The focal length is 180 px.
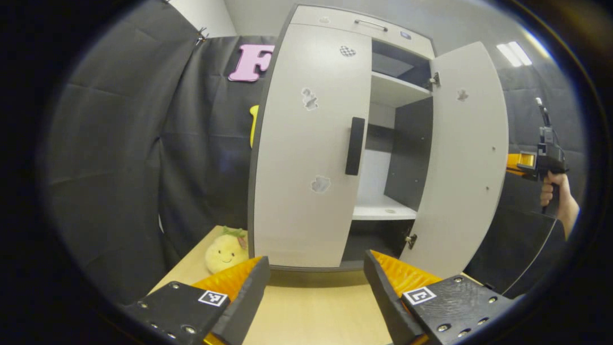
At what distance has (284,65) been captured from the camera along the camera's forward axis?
1.297ft

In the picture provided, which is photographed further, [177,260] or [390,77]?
[177,260]

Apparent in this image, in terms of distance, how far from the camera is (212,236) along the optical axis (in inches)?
30.81

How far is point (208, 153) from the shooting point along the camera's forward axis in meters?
0.842

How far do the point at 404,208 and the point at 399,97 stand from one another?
475 mm

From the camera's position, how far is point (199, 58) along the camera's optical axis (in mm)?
747

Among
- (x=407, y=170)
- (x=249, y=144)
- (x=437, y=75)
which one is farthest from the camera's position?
(x=249, y=144)

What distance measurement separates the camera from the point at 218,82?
80.6cm

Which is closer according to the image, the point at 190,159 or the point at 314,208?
the point at 314,208

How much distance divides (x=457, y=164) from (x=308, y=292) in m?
0.667

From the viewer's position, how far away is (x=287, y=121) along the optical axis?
0.423m

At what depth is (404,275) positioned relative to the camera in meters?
0.097

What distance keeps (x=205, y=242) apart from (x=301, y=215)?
592 mm

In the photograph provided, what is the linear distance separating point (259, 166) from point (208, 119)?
0.627 meters

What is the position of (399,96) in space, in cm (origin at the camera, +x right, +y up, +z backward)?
(34.2, 31.9, -55.4)

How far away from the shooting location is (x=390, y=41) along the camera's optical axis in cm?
39.8

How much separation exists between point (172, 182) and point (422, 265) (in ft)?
4.037

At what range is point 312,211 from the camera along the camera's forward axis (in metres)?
0.469

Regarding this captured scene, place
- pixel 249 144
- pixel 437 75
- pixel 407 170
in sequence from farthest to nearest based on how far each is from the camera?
pixel 249 144
pixel 407 170
pixel 437 75

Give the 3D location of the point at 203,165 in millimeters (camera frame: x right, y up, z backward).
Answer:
(-542, 39, -845)

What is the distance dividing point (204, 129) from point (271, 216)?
690 mm

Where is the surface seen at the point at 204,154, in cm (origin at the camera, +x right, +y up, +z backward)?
(-53.3, 9.9, -83.9)

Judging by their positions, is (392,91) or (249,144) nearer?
(392,91)
